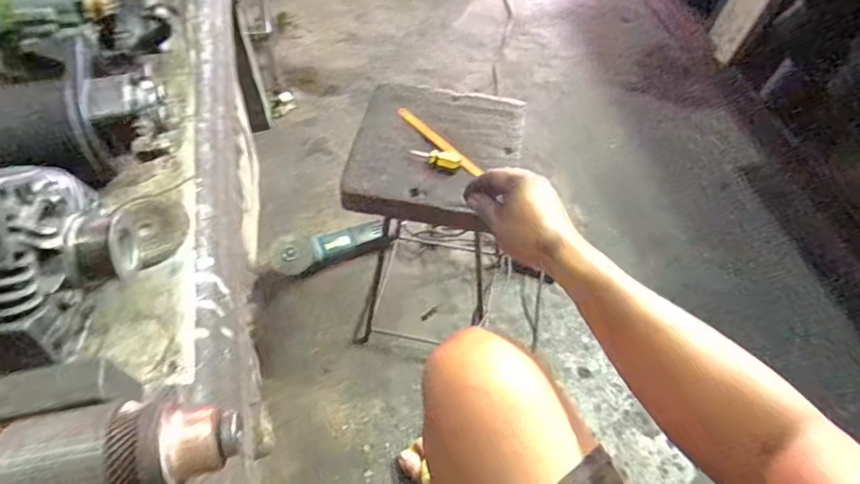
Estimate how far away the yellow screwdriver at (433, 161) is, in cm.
72.6
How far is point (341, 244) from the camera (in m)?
1.117
